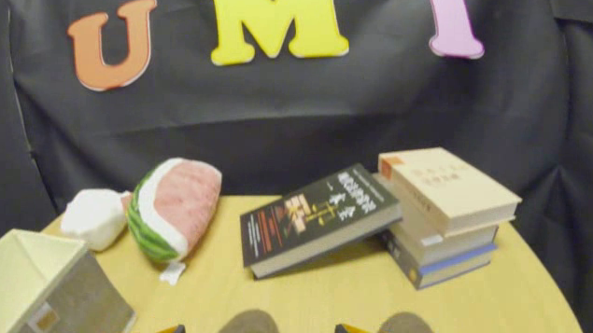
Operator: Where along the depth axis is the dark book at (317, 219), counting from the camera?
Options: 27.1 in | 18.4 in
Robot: 18.4 in
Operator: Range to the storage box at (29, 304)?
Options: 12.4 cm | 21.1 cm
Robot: 21.1 cm
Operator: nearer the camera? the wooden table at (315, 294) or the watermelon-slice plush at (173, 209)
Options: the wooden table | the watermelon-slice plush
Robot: the wooden table
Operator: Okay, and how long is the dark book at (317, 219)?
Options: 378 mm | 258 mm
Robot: 258 mm
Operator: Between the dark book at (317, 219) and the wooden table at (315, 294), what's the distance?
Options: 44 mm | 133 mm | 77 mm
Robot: 133 mm
